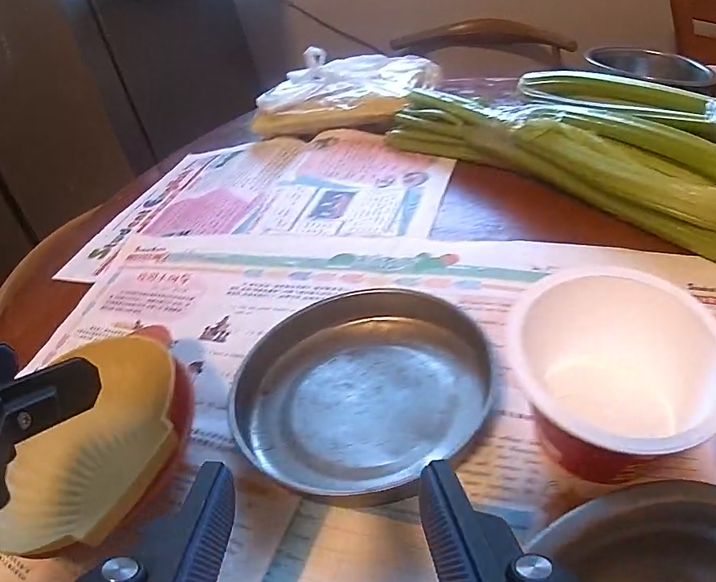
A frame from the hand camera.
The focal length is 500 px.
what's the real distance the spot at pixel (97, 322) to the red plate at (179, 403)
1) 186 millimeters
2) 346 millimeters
1
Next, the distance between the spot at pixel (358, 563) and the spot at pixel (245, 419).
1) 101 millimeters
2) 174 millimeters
1
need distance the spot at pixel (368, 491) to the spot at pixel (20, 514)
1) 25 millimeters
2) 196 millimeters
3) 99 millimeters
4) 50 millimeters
2
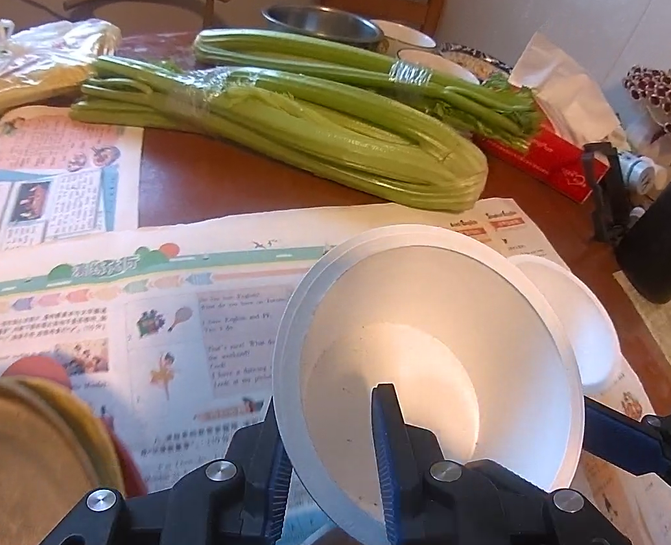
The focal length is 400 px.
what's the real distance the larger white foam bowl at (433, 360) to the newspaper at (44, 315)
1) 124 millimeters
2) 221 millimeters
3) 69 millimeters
2
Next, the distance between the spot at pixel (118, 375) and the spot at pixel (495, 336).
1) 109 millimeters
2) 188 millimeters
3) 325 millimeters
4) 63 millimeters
2
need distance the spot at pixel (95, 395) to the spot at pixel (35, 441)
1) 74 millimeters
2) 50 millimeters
2
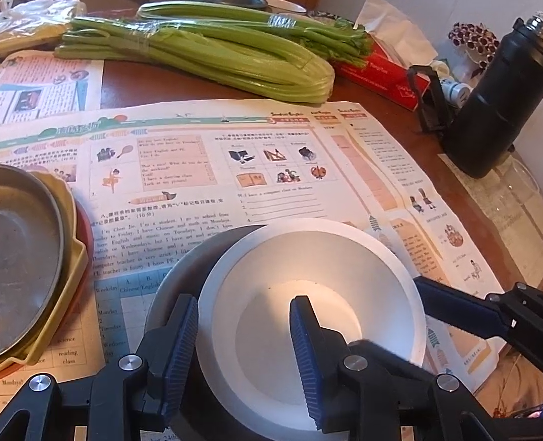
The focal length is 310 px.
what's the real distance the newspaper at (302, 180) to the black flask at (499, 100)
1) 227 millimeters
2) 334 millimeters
2
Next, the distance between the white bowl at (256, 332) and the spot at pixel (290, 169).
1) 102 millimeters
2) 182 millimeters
2
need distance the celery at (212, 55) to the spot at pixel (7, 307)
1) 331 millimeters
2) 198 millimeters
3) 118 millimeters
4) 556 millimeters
1
